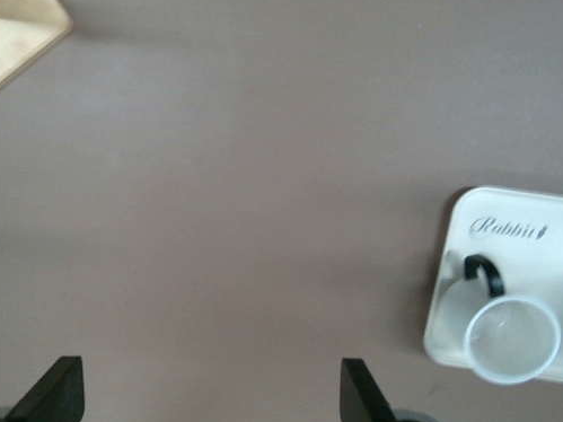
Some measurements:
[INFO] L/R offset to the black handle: 274 millimetres to the right.
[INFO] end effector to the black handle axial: 326 millimetres.
